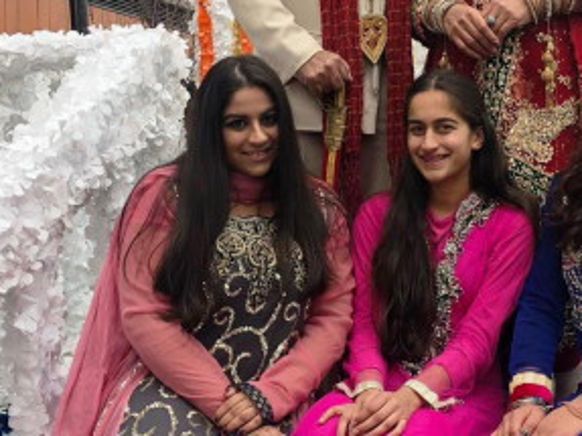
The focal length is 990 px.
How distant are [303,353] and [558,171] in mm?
873

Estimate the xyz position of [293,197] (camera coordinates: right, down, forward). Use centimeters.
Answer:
(1, -5, 245)

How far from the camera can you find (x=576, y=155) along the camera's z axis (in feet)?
7.65

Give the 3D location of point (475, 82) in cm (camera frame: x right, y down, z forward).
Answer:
(52, -38, 276)

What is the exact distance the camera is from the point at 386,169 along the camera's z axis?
2981 mm

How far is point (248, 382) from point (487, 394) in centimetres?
56

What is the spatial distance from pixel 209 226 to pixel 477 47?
2.85ft

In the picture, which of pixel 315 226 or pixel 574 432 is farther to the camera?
pixel 315 226

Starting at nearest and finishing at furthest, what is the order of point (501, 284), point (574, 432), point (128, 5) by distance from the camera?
point (574, 432) < point (501, 284) < point (128, 5)

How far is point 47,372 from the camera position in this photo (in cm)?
272

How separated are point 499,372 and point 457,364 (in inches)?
9.8

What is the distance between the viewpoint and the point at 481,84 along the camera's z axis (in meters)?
2.76

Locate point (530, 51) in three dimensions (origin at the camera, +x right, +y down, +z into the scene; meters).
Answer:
(0.66, -0.46, 2.70)

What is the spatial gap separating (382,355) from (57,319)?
895 millimetres

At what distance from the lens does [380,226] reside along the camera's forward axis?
2487 mm

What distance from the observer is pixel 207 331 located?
7.92 ft

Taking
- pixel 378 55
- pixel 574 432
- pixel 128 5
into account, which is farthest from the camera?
pixel 128 5

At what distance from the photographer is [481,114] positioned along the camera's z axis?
2.44 meters

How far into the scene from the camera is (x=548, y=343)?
7.37 ft

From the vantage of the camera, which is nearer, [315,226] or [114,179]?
[315,226]

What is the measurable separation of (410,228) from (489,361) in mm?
372

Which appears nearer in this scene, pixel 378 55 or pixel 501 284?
pixel 501 284

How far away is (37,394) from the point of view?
268 centimetres
